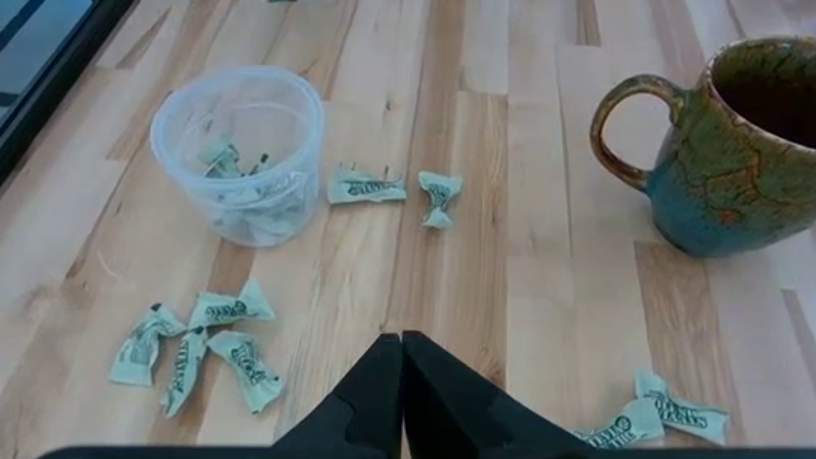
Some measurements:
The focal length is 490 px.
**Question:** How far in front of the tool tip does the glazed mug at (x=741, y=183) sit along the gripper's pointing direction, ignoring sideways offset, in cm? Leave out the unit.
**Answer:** 16.6

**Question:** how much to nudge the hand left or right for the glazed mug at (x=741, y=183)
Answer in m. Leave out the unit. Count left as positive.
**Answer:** -0.195

